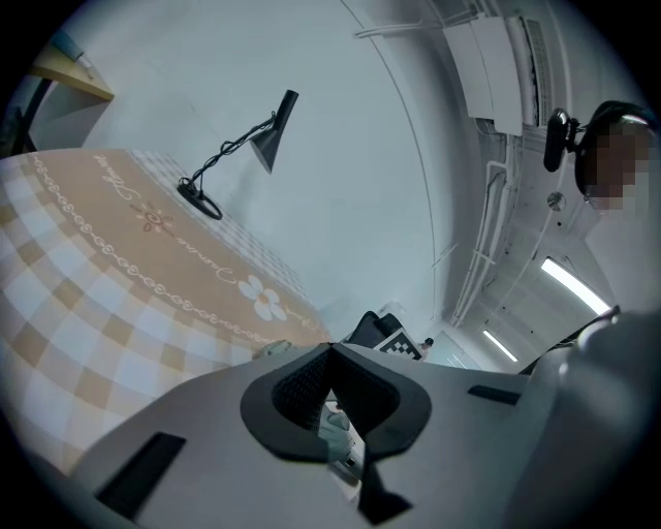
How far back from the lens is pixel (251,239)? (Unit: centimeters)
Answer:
Its depth is about 72.9 cm.
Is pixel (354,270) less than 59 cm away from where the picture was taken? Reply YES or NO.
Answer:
NO.
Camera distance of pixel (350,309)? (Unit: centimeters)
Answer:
148.6 cm or so.
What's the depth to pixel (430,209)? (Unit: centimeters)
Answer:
Looks like 123.9 cm.
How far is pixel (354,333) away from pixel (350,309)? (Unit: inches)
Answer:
The distance is about 14.4 in.
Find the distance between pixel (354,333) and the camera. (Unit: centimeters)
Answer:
Roughly 112.9 cm.
